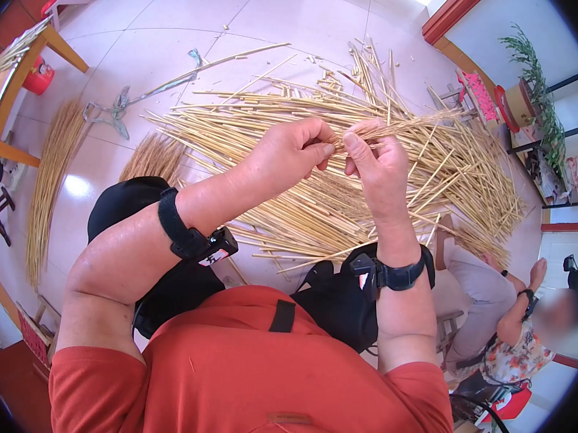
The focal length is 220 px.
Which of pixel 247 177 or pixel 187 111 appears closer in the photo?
pixel 247 177

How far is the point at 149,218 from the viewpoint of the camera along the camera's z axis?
7.41 inches

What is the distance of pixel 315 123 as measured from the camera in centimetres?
21.8

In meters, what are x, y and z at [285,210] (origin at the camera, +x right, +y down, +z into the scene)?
(-0.011, -0.018, 0.660)

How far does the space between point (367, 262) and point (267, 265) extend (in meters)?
0.438

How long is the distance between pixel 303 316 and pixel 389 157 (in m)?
0.286

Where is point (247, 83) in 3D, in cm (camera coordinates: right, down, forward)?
(-14.3, -46.3, 66.2)

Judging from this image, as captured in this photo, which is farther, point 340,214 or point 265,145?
point 340,214

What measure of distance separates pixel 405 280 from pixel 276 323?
19.1cm

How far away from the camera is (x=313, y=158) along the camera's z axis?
0.219 metres

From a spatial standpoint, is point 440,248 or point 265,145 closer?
point 265,145

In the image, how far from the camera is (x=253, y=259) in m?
0.662

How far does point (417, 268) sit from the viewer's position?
9.92 inches

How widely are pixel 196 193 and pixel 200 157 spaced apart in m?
0.506

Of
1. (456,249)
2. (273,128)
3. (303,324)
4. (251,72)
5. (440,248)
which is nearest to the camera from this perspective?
(273,128)

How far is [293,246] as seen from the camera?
26.09 inches

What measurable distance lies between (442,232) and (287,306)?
2.468ft

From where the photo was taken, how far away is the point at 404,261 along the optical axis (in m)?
0.246

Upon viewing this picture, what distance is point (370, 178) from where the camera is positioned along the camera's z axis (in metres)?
0.215

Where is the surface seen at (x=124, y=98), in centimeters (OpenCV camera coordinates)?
(-60.9, -43.5, 57.0)

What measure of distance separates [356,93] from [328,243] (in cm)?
57.2

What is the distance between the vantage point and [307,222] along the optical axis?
67.3 centimetres

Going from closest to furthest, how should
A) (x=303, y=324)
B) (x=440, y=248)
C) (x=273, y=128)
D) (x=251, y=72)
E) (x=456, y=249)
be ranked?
(x=273, y=128), (x=303, y=324), (x=456, y=249), (x=251, y=72), (x=440, y=248)
